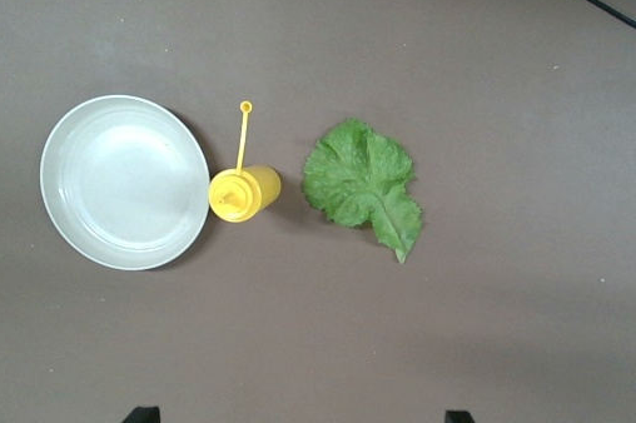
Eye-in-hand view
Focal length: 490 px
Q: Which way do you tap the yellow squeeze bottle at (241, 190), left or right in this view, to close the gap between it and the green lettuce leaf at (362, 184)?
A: right
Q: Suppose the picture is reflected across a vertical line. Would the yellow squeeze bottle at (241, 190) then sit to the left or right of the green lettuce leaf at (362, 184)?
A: right
